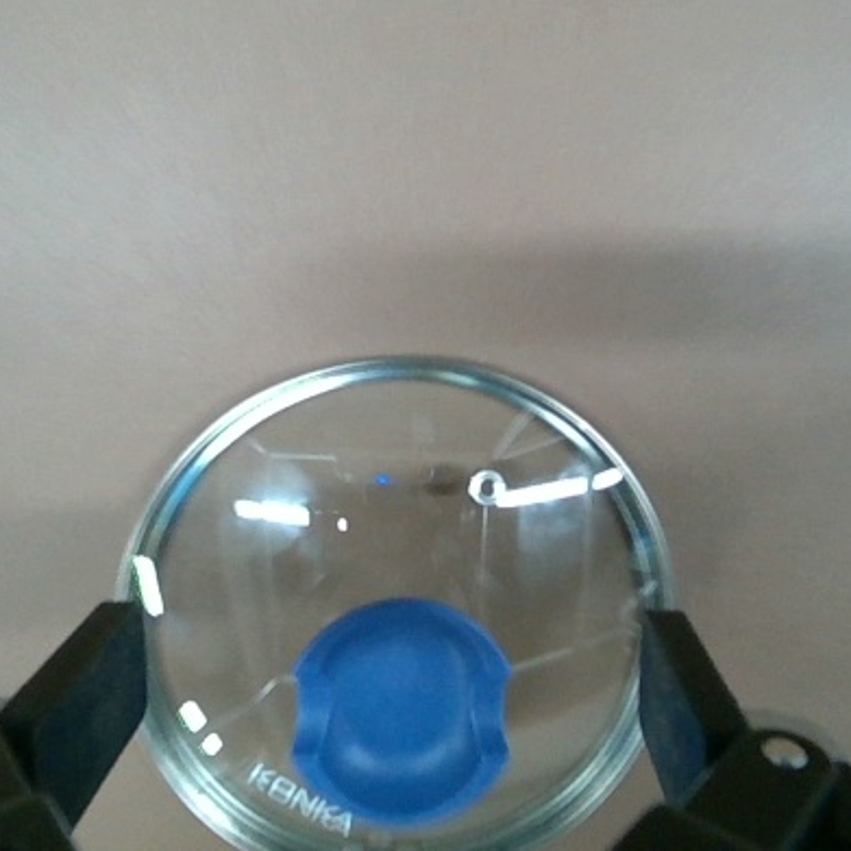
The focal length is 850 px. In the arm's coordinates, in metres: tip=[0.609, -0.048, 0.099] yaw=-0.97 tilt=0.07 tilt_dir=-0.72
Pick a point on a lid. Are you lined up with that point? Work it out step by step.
Lid: pixel (392, 569)
Going straight down, the gripper lands at: (391, 515)
Error right in the picture ≈ 0.000 m
Error up in the picture ≈ -0.018 m
Picture right, in the arm's axes = (cos(yaw), sin(yaw)) = (cos(-0.97), sin(-0.97)) = (0.565, -0.825)
Picture up, in the arm's axes = (-sin(yaw), cos(yaw)) = (0.825, 0.565)
Move = error right × picture right + error up × picture up = 0.000 × (0.565, -0.825) + (-0.018) × (0.825, 0.565) = (-0.015, -0.010) m
Goal = tip + move = (0.609, -0.048) + (-0.015, -0.010) = (0.594, -0.058) m
Length of the move = √((-0.015)² + (-0.010)²) = 0.018 m
Lined up (within 0.02 m)? 0.018 < 0.02, so yes
